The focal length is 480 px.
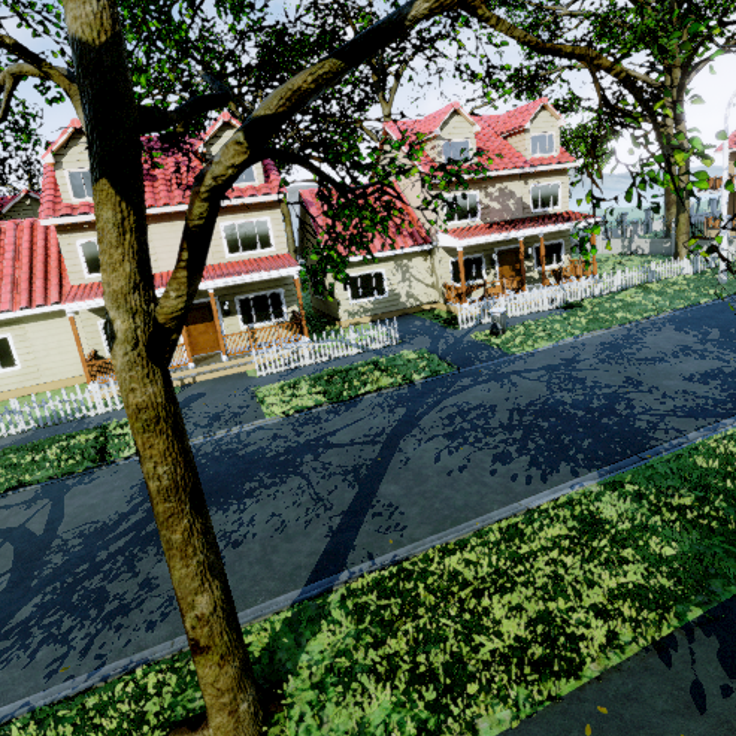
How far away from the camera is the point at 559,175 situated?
23556mm

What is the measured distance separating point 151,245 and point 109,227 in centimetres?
1642

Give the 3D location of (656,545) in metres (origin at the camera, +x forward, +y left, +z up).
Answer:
(6.86, -4.08, -2.48)

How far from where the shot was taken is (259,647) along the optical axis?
6.49 meters

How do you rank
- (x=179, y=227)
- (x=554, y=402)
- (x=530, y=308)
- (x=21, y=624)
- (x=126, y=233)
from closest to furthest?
(x=126, y=233), (x=21, y=624), (x=554, y=402), (x=179, y=227), (x=530, y=308)

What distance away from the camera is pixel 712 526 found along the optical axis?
23.0ft

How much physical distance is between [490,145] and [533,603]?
22.6 metres

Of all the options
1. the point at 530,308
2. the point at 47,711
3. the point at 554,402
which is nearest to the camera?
the point at 47,711

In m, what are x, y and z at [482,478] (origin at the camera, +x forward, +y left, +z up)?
(9.31, -2.22, -2.07)

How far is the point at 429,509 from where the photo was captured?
28.4 feet

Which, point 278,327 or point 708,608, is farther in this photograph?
point 278,327

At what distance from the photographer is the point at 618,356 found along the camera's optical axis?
47.5ft

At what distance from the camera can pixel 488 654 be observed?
567 cm

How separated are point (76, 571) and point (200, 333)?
1226 cm

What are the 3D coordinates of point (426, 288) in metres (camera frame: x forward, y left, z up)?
(23.55, -2.94, 4.04)

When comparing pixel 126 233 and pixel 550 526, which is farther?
pixel 550 526

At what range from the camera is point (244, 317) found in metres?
20.1

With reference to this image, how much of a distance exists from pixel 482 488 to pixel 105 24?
8.39 meters

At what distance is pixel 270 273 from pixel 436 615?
14160mm

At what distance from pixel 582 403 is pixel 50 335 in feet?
61.9

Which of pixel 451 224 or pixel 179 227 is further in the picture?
pixel 451 224

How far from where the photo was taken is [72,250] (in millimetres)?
17381

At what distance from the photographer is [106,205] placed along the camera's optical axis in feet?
11.3
